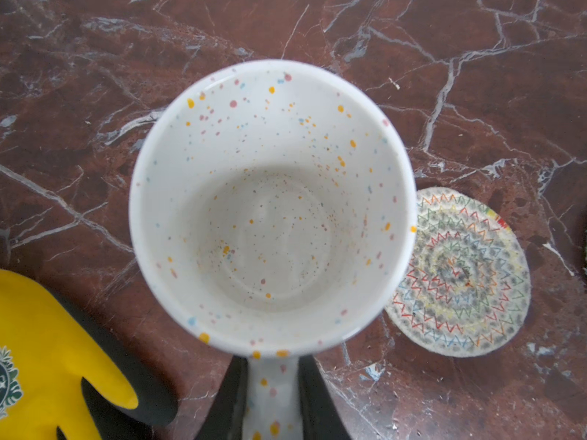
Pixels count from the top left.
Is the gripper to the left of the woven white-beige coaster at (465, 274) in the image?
Yes
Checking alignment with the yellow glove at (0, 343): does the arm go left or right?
Left
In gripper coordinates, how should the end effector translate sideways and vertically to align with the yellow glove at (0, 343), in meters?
Left by 0.156 meters; down by 0.035 meters
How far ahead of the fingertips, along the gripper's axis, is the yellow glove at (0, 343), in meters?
0.037 meters
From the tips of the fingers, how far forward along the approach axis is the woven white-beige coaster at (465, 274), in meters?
0.071 meters
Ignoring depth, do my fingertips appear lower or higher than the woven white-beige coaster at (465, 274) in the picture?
Lower
